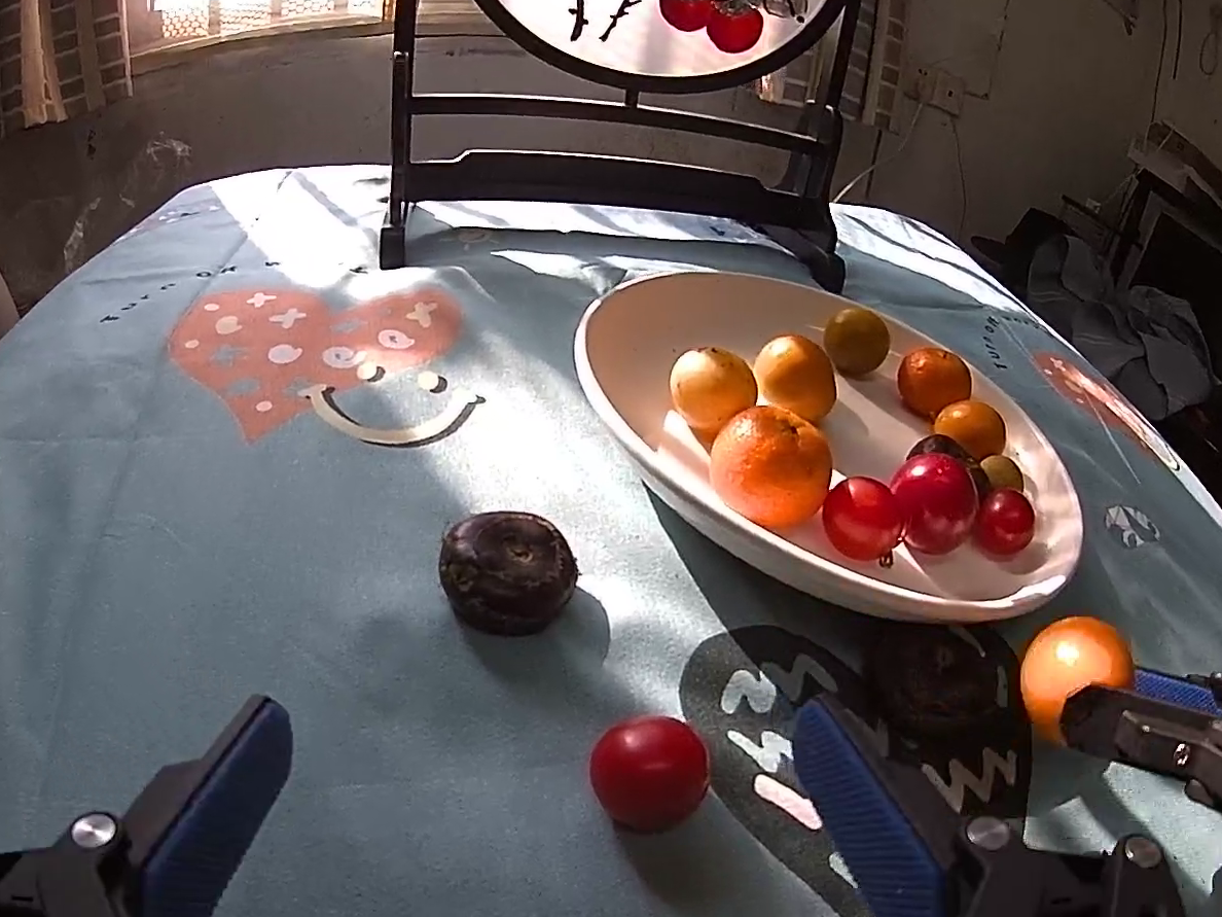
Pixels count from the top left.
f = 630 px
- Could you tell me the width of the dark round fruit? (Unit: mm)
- 44 mm
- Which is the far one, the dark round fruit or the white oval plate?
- The white oval plate
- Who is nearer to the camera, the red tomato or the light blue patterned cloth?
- The red tomato
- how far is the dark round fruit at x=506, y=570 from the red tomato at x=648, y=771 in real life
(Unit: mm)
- 74 mm
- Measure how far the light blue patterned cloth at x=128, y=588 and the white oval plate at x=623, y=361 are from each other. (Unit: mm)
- 229 mm
